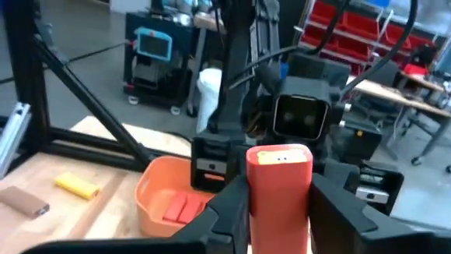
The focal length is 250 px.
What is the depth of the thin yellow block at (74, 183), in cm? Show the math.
Real size ~ 7.9 cm
Endpoints: (58, 176), (96, 194)
Apparent size = sqrt((96 - 58)**2 + (194 - 176)**2) = 42 px
Depth = focal length * real size / apparent size = 250 * 7.9 / 42 = 47.0 cm
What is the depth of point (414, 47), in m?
3.97
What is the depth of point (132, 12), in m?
2.17
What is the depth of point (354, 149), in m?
2.33
